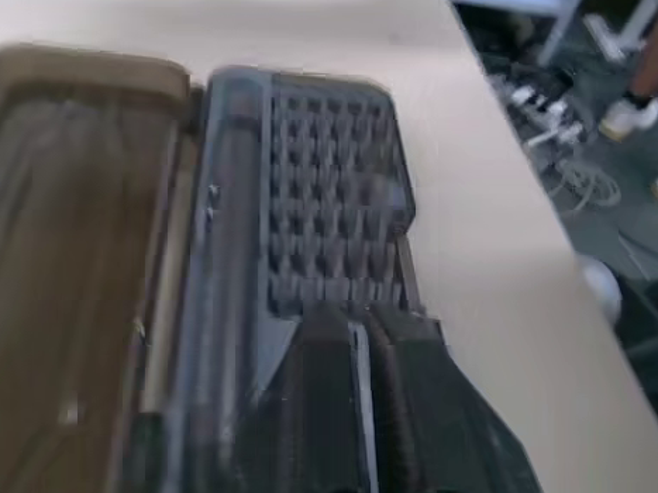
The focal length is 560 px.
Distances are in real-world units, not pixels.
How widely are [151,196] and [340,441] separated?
0.16 metres

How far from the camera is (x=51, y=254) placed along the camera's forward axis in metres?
0.18

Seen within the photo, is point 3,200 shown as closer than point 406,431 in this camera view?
No

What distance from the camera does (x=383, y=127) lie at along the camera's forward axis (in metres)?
0.23

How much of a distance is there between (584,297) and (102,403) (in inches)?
6.93

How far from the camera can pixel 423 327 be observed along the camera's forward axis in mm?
82

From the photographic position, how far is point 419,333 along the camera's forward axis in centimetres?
7.9

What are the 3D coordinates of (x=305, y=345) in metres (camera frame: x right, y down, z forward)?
(-0.003, 0.014, 0.077)

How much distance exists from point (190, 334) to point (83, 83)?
0.457ft

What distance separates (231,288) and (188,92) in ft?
0.38

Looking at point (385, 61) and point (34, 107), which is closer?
point (34, 107)

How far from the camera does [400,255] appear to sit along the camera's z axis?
0.19m

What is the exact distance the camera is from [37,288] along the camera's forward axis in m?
0.17

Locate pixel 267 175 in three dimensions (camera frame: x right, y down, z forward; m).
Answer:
(-0.021, -0.024, 0.192)

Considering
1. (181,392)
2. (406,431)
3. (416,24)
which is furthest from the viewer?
(416,24)

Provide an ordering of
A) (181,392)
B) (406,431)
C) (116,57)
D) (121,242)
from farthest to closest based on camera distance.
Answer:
(116,57)
(121,242)
(181,392)
(406,431)

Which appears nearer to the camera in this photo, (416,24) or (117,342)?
(117,342)

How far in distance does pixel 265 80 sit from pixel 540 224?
0.422 feet

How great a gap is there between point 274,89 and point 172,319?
10.7 cm

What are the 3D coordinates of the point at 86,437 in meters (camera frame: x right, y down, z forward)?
(-0.064, 0.051, 0.141)

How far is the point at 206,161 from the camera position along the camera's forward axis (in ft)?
0.63

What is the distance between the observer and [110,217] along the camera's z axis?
19.1cm

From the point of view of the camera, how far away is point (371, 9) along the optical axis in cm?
32.9
